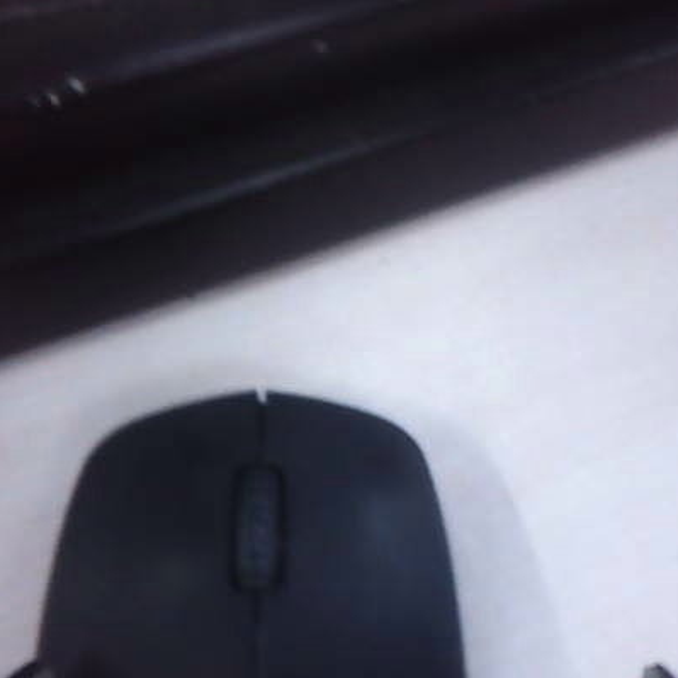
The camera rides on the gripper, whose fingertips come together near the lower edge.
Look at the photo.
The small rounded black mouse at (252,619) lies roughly 14 mm from the fingertips.
